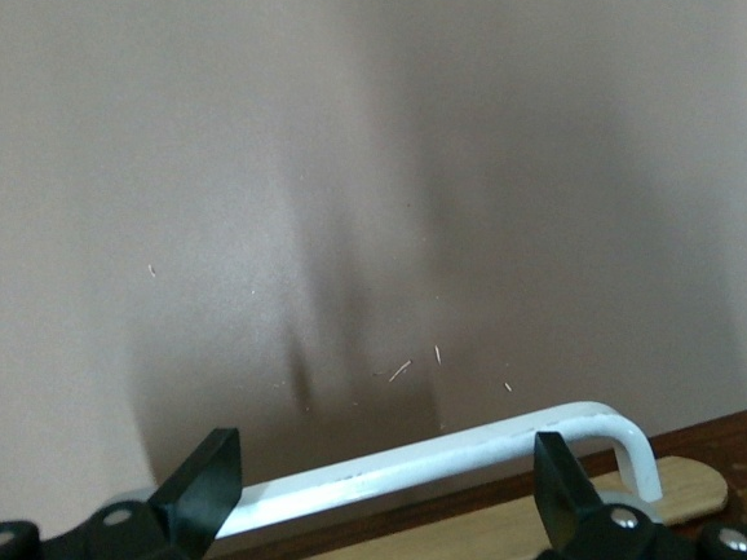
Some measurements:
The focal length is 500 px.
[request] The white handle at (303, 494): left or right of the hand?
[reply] Left for the white handle at (303, 494).
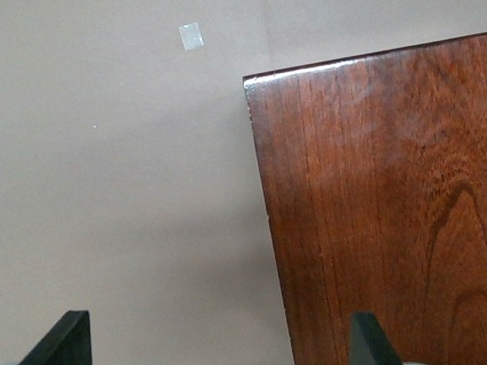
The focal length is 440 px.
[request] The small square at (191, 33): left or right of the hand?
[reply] Left for the small square at (191, 33).
